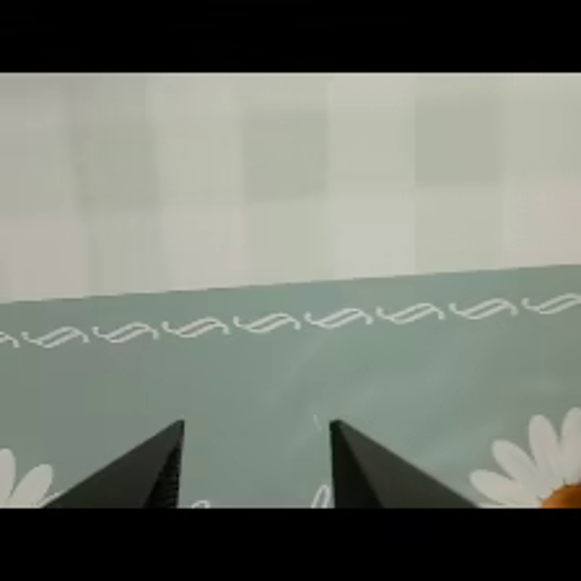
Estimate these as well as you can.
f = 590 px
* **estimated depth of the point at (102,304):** 0.31 m
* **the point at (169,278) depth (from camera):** 0.30 m
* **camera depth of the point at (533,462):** 0.31 m
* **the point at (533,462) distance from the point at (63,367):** 0.25 m
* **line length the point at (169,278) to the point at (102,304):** 0.04 m
